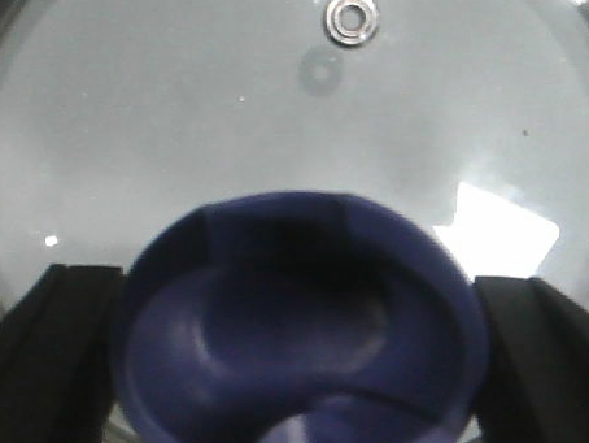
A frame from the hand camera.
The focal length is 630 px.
Q1. whether the point at [420, 12] is farther from the viewer than the point at [509, 426]
A1. Yes.

Q2. Looking at this photo, what's the depth of the point at [533, 287]?
A2. 104 millimeters.

Q3. What's the depth to the point at [203, 38]?
A3. 142 millimeters.

